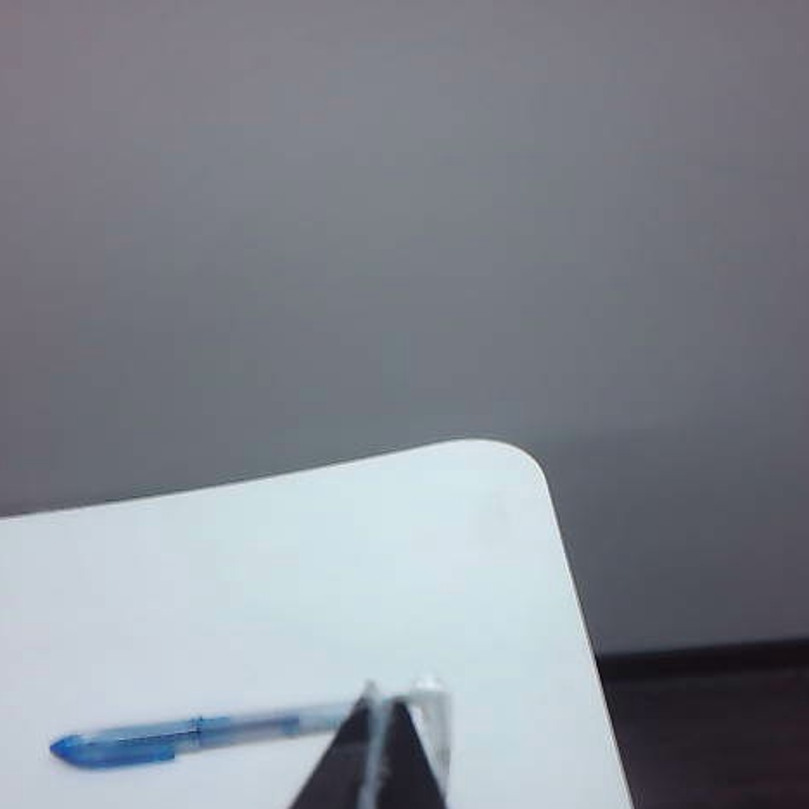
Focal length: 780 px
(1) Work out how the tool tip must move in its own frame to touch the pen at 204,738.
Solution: Left 97 mm, down 210 mm and forward 148 mm
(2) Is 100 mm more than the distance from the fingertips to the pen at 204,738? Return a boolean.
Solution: False
